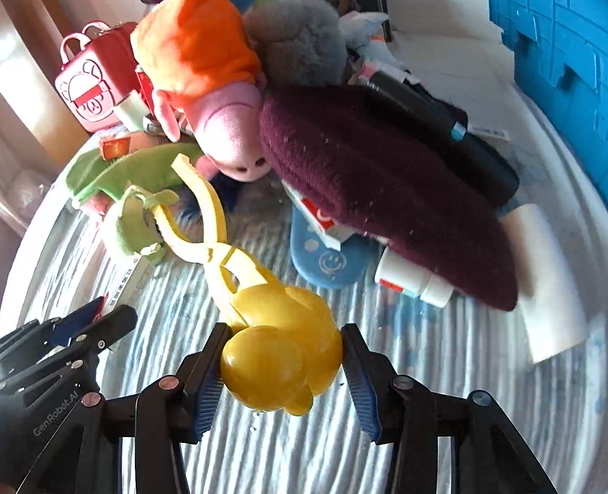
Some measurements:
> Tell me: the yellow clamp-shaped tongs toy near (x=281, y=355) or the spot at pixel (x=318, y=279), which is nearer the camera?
Closer: the yellow clamp-shaped tongs toy near (x=281, y=355)
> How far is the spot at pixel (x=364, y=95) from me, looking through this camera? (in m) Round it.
Its depth is about 0.20 m.
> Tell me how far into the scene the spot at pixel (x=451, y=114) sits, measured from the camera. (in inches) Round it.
It's roughly 7 in from the lens.
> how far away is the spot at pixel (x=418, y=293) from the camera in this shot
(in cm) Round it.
Approximately 17 cm.
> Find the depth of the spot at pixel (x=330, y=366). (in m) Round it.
Looks like 0.10 m.
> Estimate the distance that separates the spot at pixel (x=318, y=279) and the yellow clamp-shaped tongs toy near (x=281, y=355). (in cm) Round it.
11 cm
